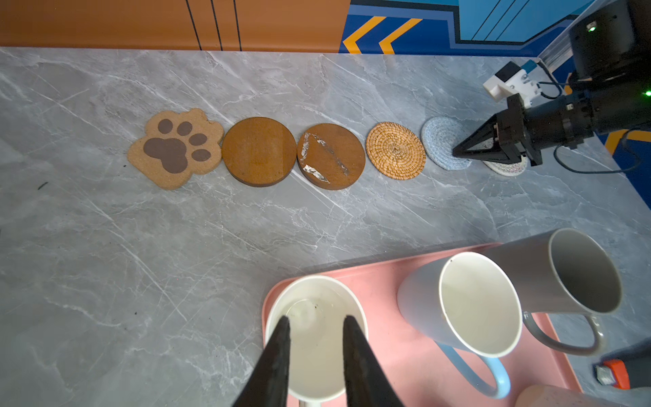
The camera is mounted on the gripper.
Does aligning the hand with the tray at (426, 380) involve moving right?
yes
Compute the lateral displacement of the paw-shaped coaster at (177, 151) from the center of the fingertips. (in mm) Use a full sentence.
The arm's lateral step to align the jaws with the paw-shaped coaster at (177, 151) is 192 millimetres left.
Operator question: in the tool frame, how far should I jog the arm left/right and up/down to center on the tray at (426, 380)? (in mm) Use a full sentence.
The alignment correction needed for the tray at (426, 380) in the tool frame is 132 millimetres right and 214 millimetres down.
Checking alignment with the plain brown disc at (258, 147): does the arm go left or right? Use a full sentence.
For alignment with the plain brown disc at (258, 147), the direction of travel is left.
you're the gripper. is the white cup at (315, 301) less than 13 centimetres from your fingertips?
no
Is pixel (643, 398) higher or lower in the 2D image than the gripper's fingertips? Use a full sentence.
Pixel (643, 398) is lower in the 2D image.
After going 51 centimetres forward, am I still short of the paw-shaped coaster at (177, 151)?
no
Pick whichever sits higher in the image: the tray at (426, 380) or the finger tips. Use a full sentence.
The finger tips are higher in the image.
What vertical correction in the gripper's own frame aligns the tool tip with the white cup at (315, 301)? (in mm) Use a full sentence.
The up/down offset of the white cup at (315, 301) from the tool axis, in the gripper frame, is 135 millimetres down.
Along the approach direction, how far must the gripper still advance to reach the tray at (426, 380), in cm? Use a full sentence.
The forward offset of the tray at (426, 380) from the gripper's fingertips along the tool axis is 8.9 centimetres.
